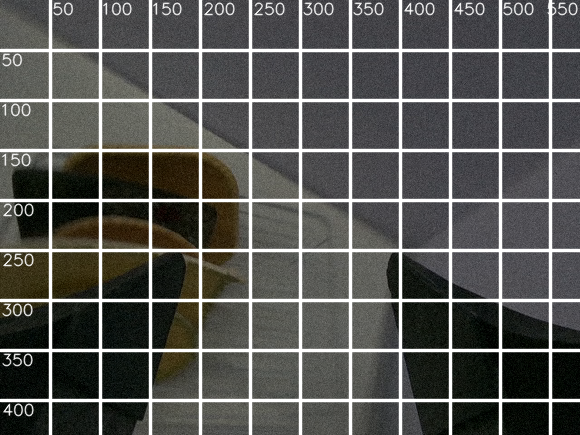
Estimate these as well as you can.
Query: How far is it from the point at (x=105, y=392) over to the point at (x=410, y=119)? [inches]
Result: 21.5
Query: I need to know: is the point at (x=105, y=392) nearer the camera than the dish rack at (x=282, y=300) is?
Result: yep
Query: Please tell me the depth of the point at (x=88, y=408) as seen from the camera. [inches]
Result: 3.3
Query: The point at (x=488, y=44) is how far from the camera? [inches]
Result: 17.4
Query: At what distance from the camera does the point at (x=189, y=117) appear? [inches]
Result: 26.7
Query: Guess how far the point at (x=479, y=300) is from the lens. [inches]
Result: 3.7
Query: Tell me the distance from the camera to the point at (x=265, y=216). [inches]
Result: 25.1
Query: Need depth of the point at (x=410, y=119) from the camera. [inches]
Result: 21.6
